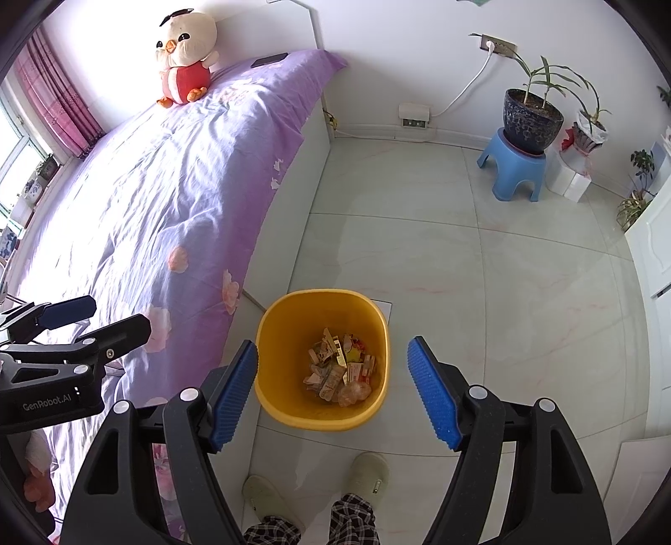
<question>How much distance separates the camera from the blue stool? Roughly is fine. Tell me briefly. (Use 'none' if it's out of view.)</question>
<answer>About 77 cm from the camera.</answer>
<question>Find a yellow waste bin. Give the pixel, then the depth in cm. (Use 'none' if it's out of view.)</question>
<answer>column 321, row 294, 43 cm</answer>
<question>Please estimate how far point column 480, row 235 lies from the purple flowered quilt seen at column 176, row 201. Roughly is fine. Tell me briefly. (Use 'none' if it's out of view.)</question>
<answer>About 94 cm.</answer>
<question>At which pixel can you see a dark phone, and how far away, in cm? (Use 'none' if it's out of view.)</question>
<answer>column 269, row 60, 76 cm</answer>
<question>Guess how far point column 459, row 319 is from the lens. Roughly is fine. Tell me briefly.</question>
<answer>72 cm from the camera.</answer>
